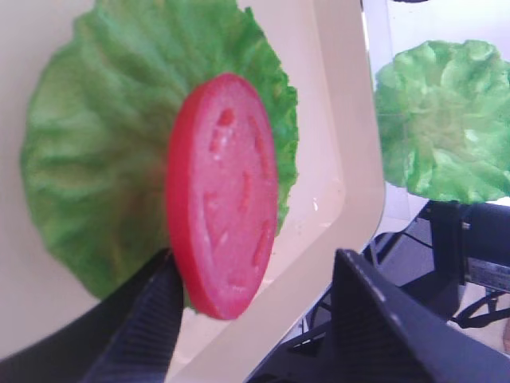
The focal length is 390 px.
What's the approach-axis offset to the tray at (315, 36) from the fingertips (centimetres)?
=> 13.1 centimetres.
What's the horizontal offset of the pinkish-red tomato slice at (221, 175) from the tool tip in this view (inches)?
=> Left: 0.4 inches.
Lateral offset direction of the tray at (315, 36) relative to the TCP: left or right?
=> Right.
